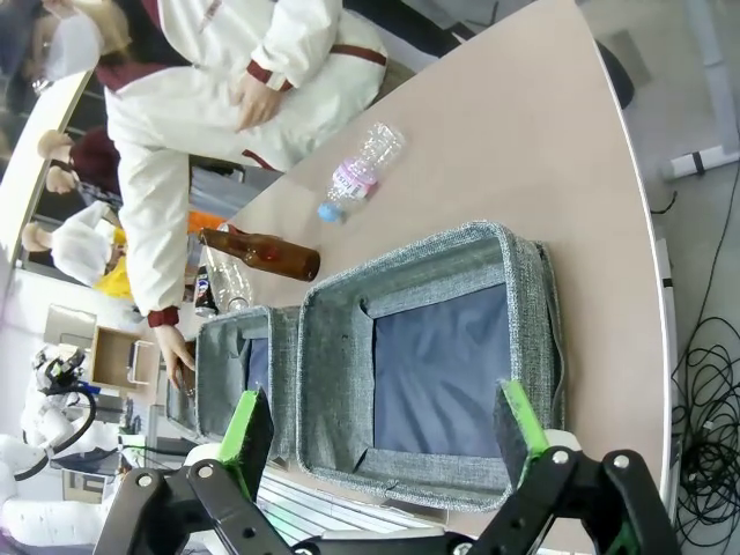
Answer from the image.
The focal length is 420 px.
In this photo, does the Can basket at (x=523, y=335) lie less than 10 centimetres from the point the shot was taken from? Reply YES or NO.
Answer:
NO
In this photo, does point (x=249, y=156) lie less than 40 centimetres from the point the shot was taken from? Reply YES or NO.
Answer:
NO
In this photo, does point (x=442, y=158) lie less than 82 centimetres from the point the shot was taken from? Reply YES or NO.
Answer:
YES
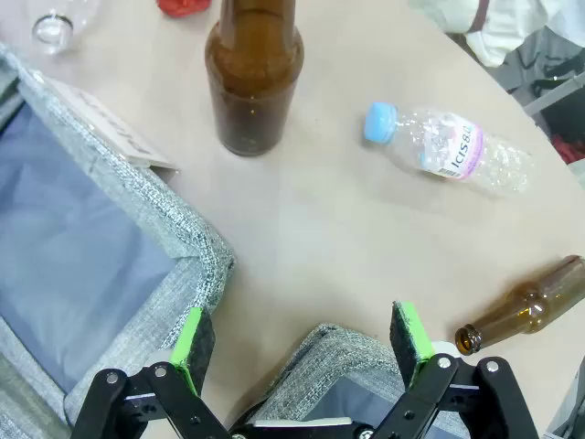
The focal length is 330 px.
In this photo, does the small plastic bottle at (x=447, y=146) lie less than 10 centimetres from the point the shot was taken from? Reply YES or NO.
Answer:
NO
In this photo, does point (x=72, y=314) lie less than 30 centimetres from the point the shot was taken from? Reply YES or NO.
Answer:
YES
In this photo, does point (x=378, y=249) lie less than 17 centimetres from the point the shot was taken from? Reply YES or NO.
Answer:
NO
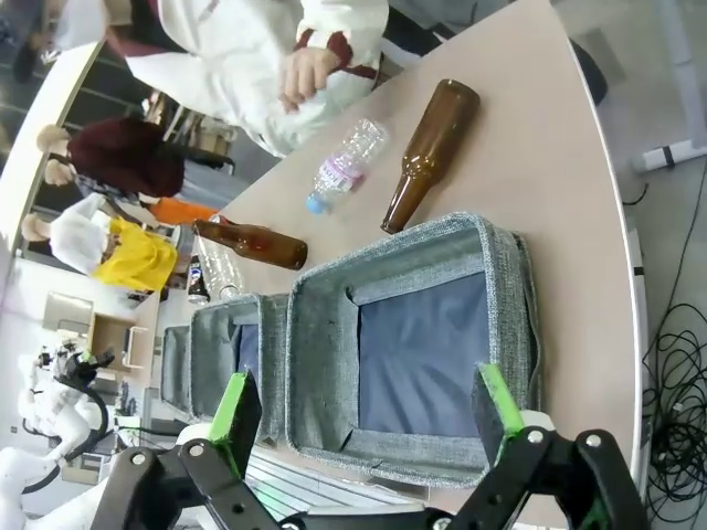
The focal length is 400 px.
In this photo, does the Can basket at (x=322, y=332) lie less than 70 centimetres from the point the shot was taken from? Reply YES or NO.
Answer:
YES
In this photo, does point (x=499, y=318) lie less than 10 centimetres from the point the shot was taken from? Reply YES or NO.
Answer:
NO
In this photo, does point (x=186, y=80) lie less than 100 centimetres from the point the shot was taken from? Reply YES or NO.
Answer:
YES
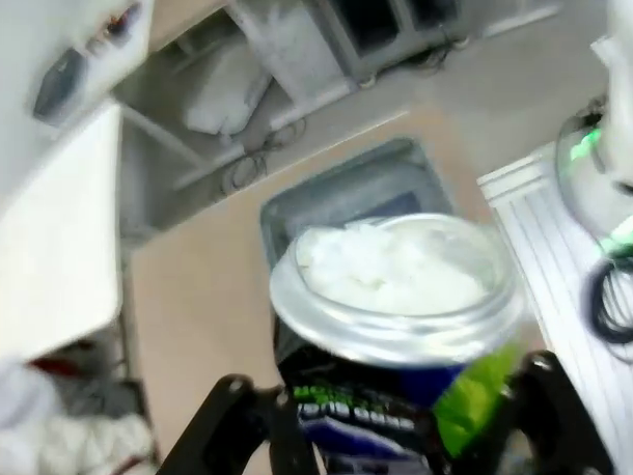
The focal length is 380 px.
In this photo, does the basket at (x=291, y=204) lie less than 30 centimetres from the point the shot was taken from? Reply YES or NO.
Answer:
NO
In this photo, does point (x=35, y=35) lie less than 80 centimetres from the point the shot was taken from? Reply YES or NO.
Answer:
NO
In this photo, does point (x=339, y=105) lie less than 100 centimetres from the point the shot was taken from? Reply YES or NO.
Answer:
NO
